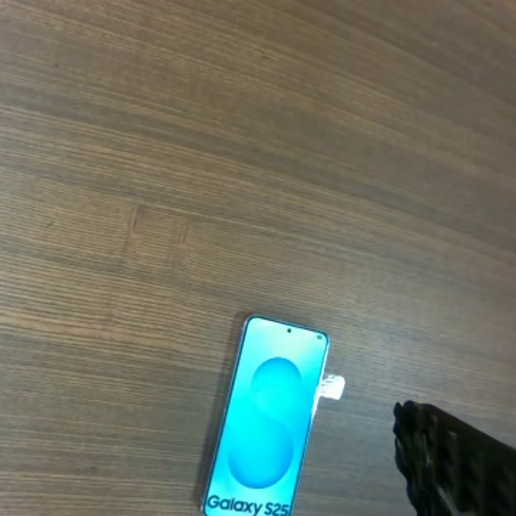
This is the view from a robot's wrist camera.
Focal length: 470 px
In this picture, how far from the camera is the small white scrap?
A) 36.2 cm
B) 70.6 cm
C) 137.9 cm
Answer: A) 36.2 cm
In this picture, how far from the camera is the phone?
A) 51.0 cm
B) 33.6 cm
C) 77.3 cm
D) 22.2 cm
Answer: B) 33.6 cm
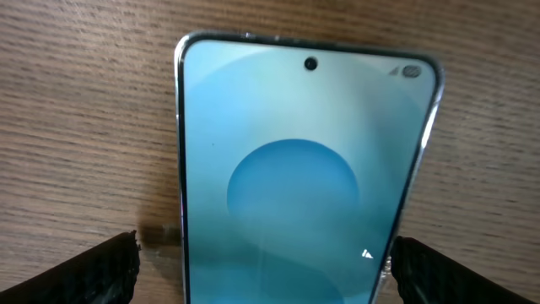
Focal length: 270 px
In this picture, how far from the camera is the phone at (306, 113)?
A) 12.4 cm
B) 7.6 cm
Answer: B) 7.6 cm
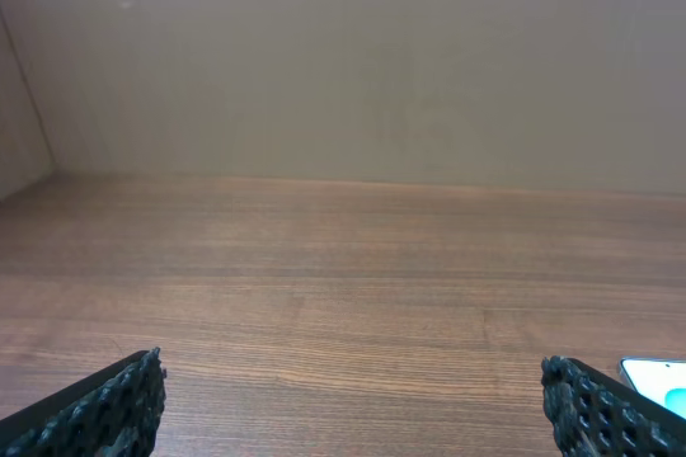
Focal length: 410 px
In this picture, how far from the camera is the phone?
A) 79.7 cm
B) 29.4 cm
C) 48.4 cm
D) 131.3 cm
Answer: B) 29.4 cm
